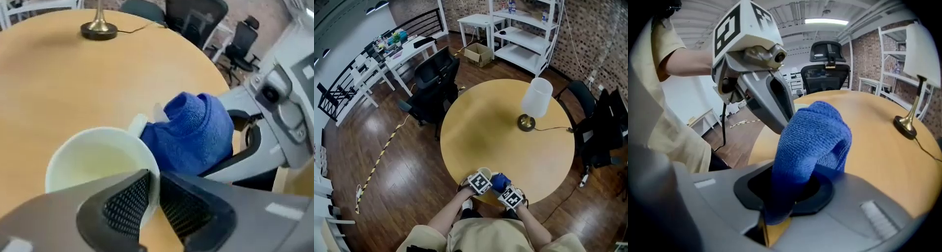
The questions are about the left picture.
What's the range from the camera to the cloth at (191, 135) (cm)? I'd estimate 9.8 centimetres.
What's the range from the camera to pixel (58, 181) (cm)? I'd estimate 9.9 centimetres.
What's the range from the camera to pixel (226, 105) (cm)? I'd estimate 12.5 centimetres.
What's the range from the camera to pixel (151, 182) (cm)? I'd estimate 11.4 centimetres.
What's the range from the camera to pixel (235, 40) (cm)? I'd estimate 175.3 centimetres.
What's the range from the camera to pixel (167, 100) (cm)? I'd estimate 27.2 centimetres.
